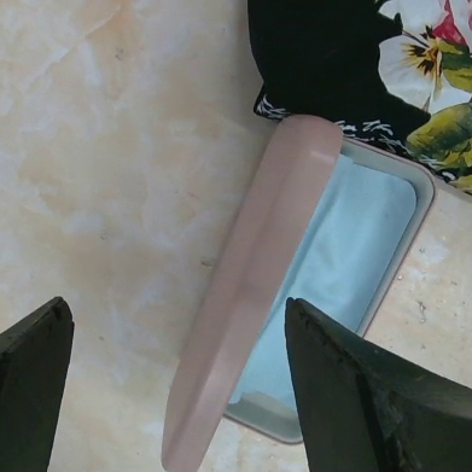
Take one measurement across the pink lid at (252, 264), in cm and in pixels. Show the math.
Physical size ≈ 15.4 cm
Endpoints: (163, 466), (317, 119)
Size in pixels = sqrt((317 - 163)^2 + (466 - 119)^2) = 380 px
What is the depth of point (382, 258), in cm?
24.2
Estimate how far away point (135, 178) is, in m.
0.26
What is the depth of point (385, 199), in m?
0.23
